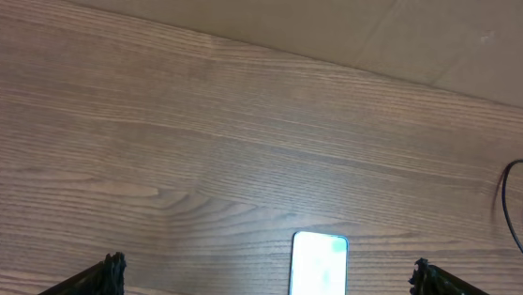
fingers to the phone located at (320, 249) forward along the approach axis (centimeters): 24.6
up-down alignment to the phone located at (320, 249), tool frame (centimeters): 20.1 down
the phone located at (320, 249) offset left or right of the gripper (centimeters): 6.4 to the right
